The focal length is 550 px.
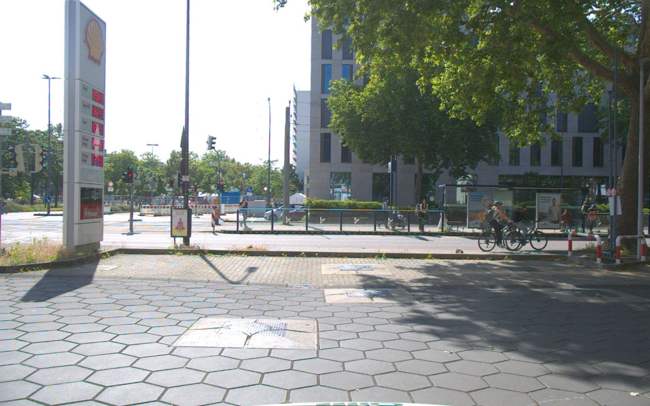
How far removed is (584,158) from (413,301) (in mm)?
63422

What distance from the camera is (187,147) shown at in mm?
18156

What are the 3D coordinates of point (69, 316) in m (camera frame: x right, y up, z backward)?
(-3.40, -1.46, -7.14)

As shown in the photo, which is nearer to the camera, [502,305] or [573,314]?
[573,314]

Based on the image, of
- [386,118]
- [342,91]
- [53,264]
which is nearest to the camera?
[53,264]

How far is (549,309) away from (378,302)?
8.59 feet

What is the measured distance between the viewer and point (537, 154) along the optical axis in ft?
214

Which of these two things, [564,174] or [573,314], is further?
[564,174]

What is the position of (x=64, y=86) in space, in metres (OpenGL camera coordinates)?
(-6.49, 2.63, -13.34)

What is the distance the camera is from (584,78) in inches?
905

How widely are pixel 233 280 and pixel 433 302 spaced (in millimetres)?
3989

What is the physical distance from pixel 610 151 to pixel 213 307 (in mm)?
10856

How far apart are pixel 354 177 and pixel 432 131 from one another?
14729mm

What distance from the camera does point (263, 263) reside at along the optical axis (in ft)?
43.4

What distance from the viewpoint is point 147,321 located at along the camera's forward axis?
6984 millimetres

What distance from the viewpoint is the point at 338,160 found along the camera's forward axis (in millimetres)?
65125

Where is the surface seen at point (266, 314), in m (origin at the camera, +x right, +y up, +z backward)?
(-0.91, -1.58, -7.87)

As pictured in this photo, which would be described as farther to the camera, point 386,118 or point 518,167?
point 518,167

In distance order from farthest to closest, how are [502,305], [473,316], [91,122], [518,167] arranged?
[518,167]
[91,122]
[502,305]
[473,316]

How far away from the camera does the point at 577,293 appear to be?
9673 millimetres

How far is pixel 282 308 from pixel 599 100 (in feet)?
76.7

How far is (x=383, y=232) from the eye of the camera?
28.3 m

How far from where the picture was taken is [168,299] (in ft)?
28.0
